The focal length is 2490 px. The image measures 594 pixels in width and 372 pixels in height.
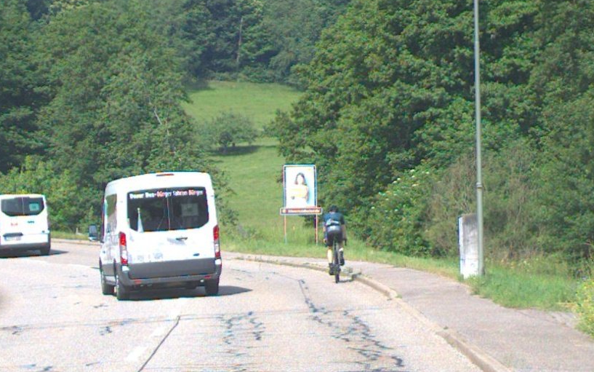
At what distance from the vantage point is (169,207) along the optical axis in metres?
47.4

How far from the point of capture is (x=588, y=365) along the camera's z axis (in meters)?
22.9

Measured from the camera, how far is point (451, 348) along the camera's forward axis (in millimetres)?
26619

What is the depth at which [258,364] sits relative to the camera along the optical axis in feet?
80.6

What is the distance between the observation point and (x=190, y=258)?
4746 cm

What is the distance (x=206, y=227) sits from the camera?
4762cm

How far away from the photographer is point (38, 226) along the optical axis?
78.3 meters
